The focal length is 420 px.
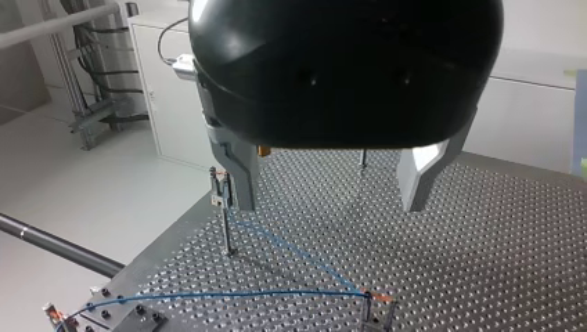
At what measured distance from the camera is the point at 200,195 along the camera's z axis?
1.974m

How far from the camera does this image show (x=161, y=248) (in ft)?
2.375

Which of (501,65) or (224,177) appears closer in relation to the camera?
(224,177)

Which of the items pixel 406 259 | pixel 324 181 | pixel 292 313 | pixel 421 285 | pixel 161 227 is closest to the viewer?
pixel 292 313

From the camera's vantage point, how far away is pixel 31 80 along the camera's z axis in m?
2.586

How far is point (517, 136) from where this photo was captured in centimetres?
135.6

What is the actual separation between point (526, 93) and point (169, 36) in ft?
4.487

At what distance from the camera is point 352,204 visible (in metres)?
0.823

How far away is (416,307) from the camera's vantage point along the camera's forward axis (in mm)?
619

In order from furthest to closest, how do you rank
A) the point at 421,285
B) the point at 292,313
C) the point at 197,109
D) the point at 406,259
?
the point at 197,109
the point at 406,259
the point at 421,285
the point at 292,313

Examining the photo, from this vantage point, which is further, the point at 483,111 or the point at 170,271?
the point at 483,111

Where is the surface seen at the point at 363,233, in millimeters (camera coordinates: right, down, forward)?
(119, 104, 755)

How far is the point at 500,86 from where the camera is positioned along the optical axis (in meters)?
1.308

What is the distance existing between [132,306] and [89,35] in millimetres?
1876

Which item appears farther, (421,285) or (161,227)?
(161,227)

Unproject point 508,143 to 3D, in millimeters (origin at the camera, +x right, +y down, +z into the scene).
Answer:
(690, -104, 1378)

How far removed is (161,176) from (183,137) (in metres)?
0.227

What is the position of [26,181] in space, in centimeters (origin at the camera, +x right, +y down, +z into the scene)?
(-132.3, 3.3, 207.0)

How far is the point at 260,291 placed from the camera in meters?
0.644

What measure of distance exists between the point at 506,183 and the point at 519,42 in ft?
2.730

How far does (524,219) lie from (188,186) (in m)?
1.564

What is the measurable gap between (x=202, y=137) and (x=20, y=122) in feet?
4.472

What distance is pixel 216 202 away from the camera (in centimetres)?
65.3
